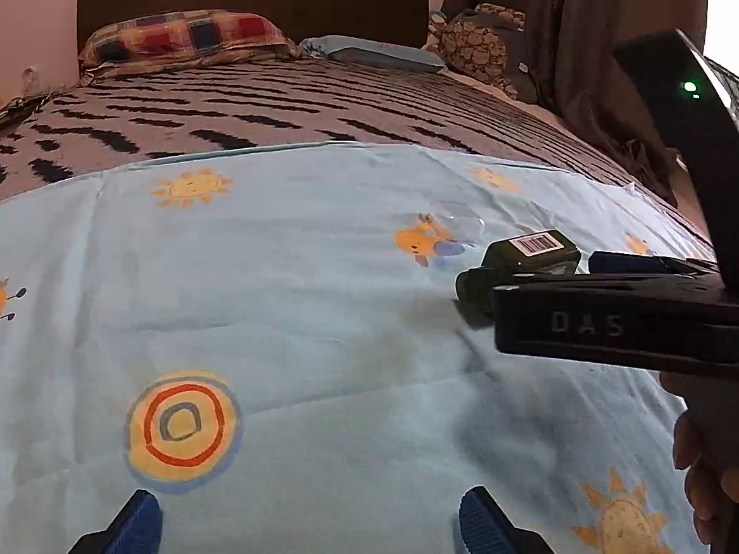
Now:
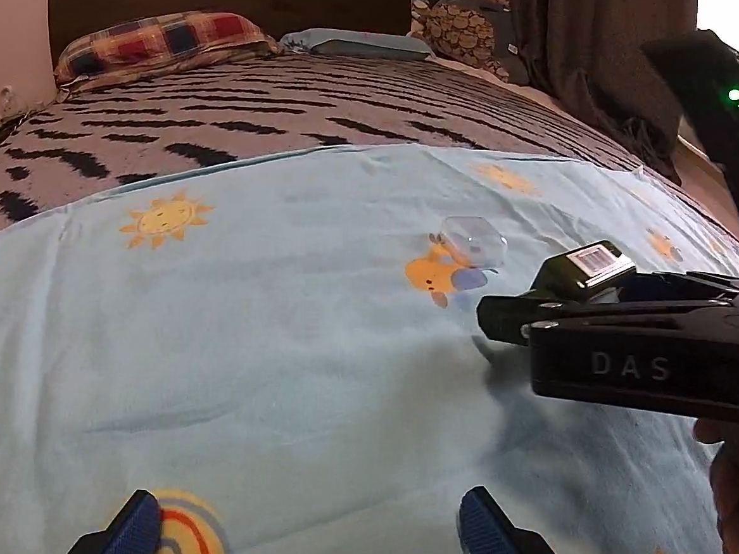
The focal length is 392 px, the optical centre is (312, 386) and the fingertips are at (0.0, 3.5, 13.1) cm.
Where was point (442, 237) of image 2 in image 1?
[430, 217]
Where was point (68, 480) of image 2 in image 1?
[101, 368]
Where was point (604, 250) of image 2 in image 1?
[549, 237]
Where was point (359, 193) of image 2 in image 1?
[360, 179]
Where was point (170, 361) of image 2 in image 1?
[196, 286]
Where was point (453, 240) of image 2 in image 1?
[438, 219]
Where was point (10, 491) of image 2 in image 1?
[45, 380]
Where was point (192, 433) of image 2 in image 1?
[212, 335]
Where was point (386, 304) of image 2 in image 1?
[378, 261]
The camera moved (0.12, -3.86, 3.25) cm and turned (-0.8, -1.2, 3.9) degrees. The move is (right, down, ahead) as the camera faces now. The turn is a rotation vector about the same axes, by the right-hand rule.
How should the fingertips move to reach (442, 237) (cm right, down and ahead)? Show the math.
In image 1: (430, 217)
Lens distortion: too large to triangulate
Depth by eye ~ 21.3 cm
Right of the camera ~ 7.8 cm
Down from the camera ~ -8.9 cm
From the fingertips = (right, down, depth) - fingertips = (7.8, -8.9, 21.3) - (0.0, 3.5, 13.1) = (7.8, -12.4, 8.2) cm
Would the fingertips close on that exact spot? no
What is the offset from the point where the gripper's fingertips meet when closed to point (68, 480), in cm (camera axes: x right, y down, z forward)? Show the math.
In image 1: (101, 368)
Lens distortion: too large to triangulate
Depth by eye ~ 11.9 cm
Right of the camera ~ -8.9 cm
Down from the camera ~ 3.4 cm
From the fingertips = (right, down, depth) - fingertips = (-8.9, 3.4, 11.9) - (0.0, 3.5, 13.1) = (-8.9, -0.1, -1.2) cm
Would the fingertips close on that exact spot? no
